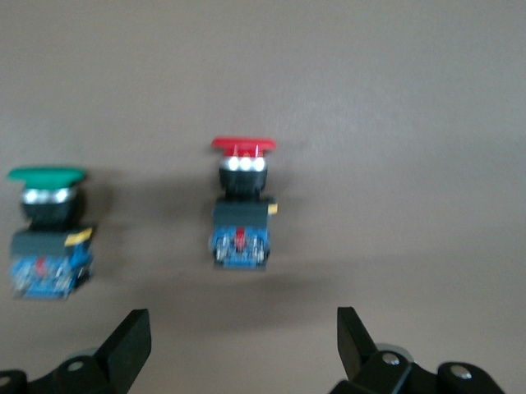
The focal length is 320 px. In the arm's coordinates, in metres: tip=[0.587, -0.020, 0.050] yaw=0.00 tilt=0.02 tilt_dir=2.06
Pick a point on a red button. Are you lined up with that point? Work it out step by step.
Red button: at (243, 205)
Spot straight below the gripper: (249, 274)
Gap right in the picture ≈ -0.002 m
Gap up in the picture ≈ 0.052 m
Picture right, in the arm's axes = (cos(yaw), sin(yaw)) = (cos(0.00), sin(0.00)) = (1.000, 0.000)
Picture up, in the arm's axes = (-sin(yaw), cos(yaw)) = (0.000, 1.000)
Move = gap right × picture right + gap up × picture up = -0.002 × (1.000, 0.000) + 0.052 × (0.000, 1.000) = (-0.002, 0.052) m
Goal = tip + move = (0.587, -0.020) + (-0.002, 0.052) = (0.585, 0.032) m
Distance to move = √((-0.002)² + 0.052²) = 0.052 m
Lined up (within 0.02 m)? 0.052 ≥ 0.02, so no
